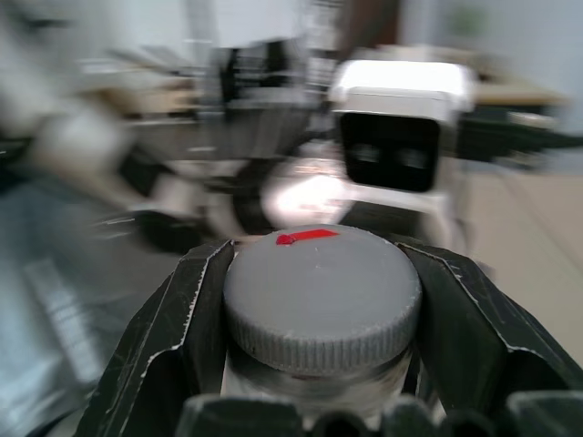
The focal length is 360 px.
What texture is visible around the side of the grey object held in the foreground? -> Fine vertical ridges
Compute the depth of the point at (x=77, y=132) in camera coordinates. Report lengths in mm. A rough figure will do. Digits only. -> 248
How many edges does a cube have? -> A cube has twelve edges.
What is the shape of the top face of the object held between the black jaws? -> The top face is round and flat.
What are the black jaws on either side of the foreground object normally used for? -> Gripping and holding objects
